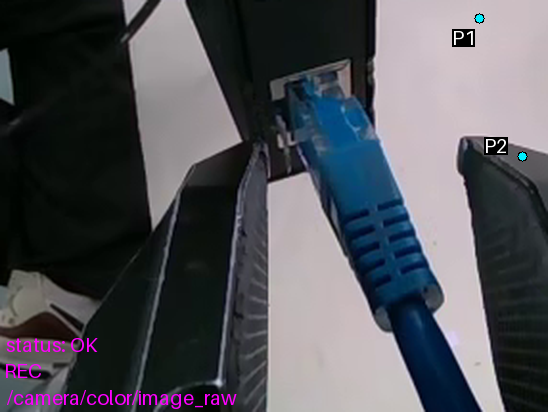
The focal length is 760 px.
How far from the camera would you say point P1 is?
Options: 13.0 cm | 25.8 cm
25.8 cm
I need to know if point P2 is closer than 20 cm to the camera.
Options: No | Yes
Yes
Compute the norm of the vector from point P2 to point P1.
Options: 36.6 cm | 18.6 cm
18.6 cm
